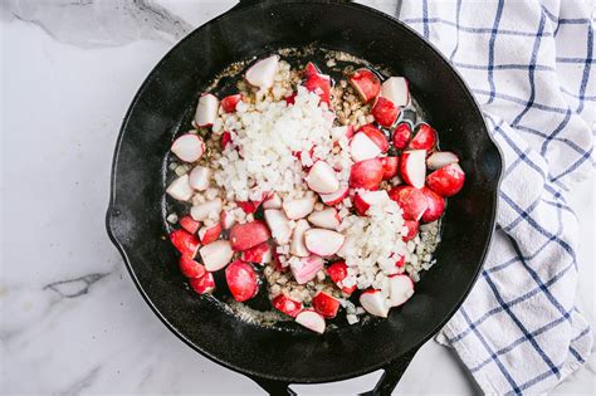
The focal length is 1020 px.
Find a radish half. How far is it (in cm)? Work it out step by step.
Pixel: (414, 167)
Edge pixels: (413, 150), (416, 187)
Span in the image = √((416 - 413)² + (187 - 150)²) = 37 px
Actual span ≈ 3.0 cm
Distance from the camera = focal length × actual span / span in the image = 1020 × 3.0 / 37 = 82.7 cm
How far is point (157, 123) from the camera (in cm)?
84.0
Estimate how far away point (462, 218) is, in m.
0.83
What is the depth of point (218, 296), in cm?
84.3
